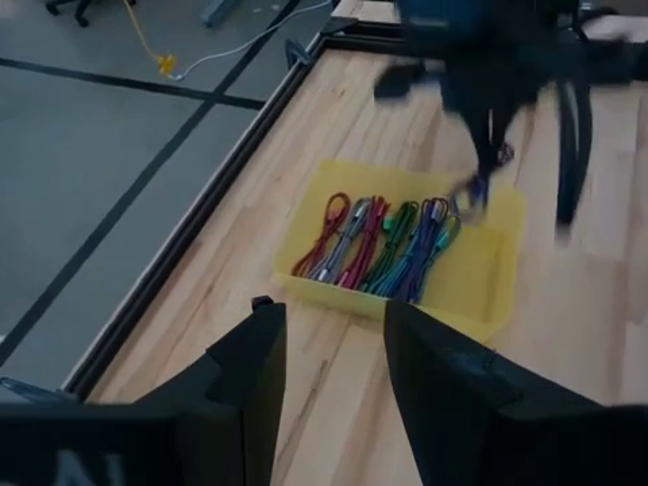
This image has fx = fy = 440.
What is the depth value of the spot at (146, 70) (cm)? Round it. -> ~267 cm
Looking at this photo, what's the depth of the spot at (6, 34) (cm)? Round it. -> ~321 cm
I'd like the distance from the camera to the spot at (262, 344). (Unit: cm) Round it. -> ~8 cm
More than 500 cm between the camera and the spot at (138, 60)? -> no
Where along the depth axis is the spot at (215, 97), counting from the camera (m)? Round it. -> ~2.40 m
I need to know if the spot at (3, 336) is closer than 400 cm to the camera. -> yes
